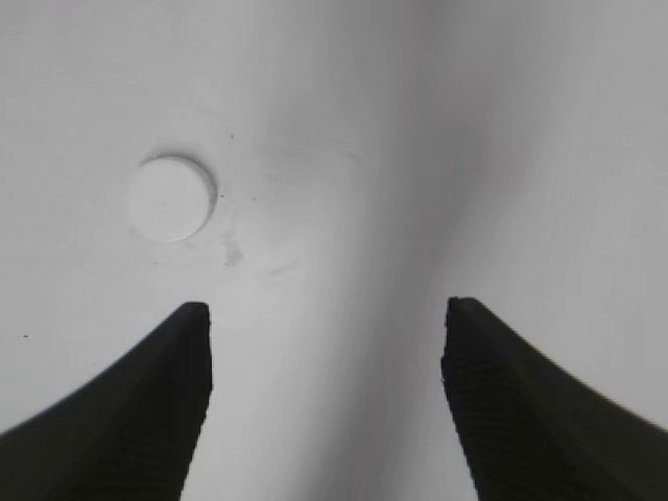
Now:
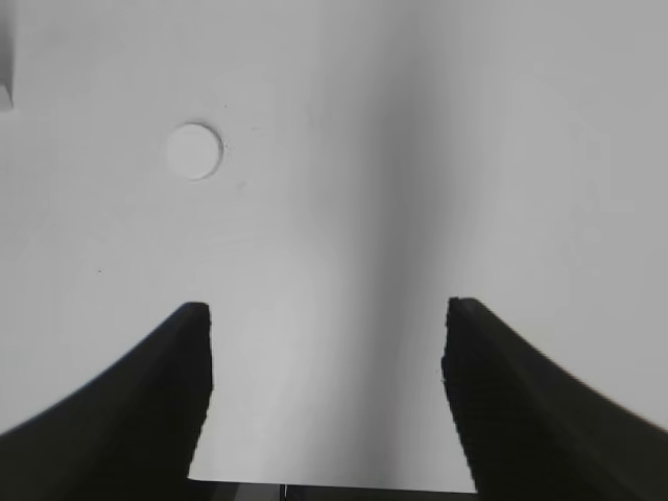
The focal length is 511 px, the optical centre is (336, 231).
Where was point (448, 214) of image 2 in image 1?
hidden
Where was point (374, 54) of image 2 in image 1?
[473, 100]
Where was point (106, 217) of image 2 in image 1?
[20, 268]
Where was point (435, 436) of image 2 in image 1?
out of view
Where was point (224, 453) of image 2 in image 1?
out of view
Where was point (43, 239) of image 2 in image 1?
out of view
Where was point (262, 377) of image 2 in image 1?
out of view
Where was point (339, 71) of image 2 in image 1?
[415, 116]
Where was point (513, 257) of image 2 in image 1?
hidden
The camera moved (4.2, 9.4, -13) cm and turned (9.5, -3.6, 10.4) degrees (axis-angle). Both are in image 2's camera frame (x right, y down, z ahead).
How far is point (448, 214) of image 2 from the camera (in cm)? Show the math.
Match in image 1: hidden, so can't triangulate
Depth by eye ≈ 37.2 cm
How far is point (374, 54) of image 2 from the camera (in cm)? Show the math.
Match in image 1: (473, 100)
Lens distortion: small
Corrected for the turn = (473, 100) rotated by (-9.5, 3.6, -10.4) degrees = (485, 161)
Disparity in x = 485 - 374 = 111 px
Pixels from centre = 485 - 336 = 149 px
Depth = (focal length * move right - pixels from centre * move ahead) / disparity = (511 * 4.2 - 149 * (-13)) / 111 = (2146.2 - (-1937)) / 111 = 4083.2 / 111 = 36.8 cm
